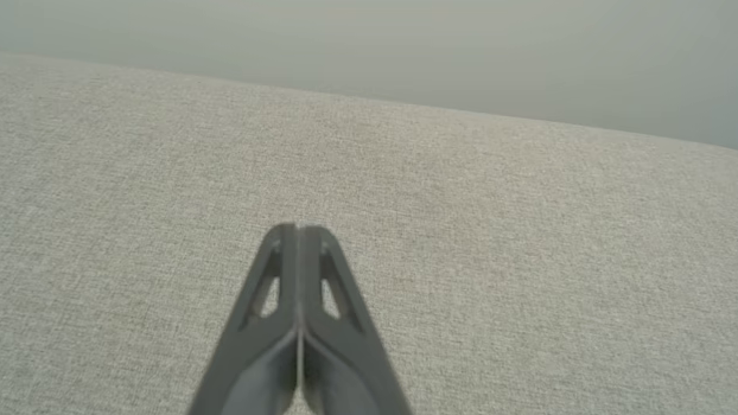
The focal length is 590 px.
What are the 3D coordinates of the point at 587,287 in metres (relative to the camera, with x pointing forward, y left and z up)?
(0.318, -0.110, -0.041)

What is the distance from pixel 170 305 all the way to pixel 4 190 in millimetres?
128

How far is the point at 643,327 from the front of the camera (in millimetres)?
305

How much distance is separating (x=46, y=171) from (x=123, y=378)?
0.500ft

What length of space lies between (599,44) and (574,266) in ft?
1.27

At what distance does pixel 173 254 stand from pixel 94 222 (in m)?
0.05

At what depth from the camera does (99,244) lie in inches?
10.90

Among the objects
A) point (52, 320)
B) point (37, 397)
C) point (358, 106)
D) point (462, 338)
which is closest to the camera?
point (37, 397)

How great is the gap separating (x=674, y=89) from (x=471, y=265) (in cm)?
46.8

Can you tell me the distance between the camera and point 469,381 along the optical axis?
0.850 feet

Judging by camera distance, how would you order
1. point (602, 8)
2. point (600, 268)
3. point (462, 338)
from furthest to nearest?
point (602, 8) > point (600, 268) > point (462, 338)

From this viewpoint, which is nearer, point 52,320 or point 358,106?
point 52,320

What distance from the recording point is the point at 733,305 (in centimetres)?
33.1

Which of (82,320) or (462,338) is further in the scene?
(462,338)

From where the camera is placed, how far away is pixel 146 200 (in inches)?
12.12

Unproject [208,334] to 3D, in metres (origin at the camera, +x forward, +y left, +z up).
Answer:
(0.250, 0.070, -0.057)

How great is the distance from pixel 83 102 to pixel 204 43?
12.05 inches

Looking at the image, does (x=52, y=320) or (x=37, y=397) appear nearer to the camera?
(x=37, y=397)

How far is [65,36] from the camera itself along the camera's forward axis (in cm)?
66.4

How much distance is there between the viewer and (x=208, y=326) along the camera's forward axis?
25.4 cm

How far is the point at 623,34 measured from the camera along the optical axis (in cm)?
62.7

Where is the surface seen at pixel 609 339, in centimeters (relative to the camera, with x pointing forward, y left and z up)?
(29.4, -11.1, -6.2)

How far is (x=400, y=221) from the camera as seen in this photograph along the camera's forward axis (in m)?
0.33
